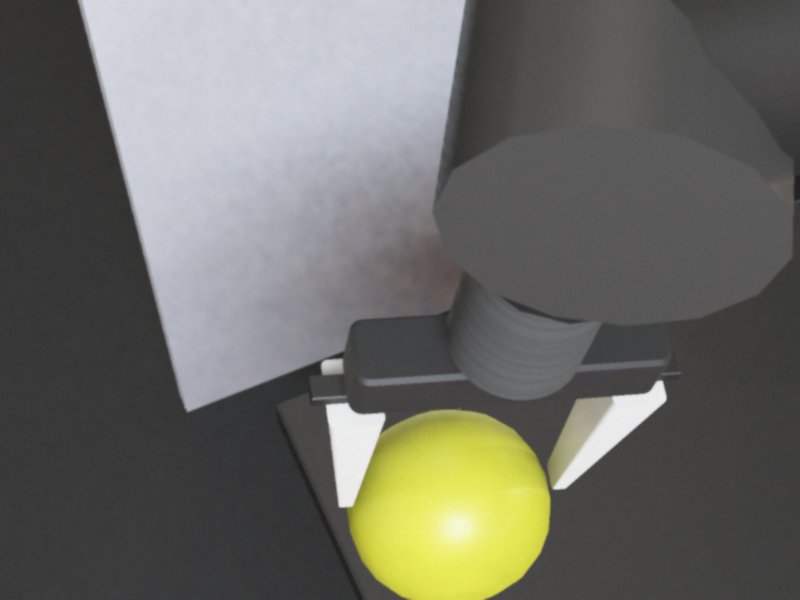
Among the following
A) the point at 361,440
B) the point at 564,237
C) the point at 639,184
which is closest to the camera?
the point at 639,184

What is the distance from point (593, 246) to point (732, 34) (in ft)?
0.208

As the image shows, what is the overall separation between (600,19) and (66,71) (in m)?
1.556

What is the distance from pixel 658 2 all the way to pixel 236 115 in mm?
908

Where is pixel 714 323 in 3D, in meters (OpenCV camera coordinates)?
(0.196, 0.015, 0.983)

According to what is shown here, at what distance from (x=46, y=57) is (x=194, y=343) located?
520 mm

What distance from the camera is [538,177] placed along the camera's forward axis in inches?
14.46

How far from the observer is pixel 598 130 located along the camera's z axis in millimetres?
349

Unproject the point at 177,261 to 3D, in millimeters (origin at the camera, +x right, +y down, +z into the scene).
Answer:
(-196, -34, 1385)

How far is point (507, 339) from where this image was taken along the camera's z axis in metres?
0.487

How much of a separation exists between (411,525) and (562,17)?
11.47 inches

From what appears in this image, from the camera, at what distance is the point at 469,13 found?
15.98 inches

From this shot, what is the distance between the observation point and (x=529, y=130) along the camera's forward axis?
0.354 m

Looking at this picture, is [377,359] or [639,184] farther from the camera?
[377,359]

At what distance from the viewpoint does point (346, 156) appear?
4.470ft

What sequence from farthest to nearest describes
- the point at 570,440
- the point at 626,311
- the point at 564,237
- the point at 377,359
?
the point at 570,440 > the point at 377,359 > the point at 626,311 > the point at 564,237

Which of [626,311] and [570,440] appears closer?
[626,311]

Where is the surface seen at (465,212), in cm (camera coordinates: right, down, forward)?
(1.6, -2.1, 38.4)

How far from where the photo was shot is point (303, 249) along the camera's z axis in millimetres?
1457

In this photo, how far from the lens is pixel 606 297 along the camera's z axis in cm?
40.9

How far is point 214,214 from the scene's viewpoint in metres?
1.350

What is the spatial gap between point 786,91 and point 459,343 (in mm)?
182

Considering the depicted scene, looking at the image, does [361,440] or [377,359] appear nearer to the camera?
[377,359]
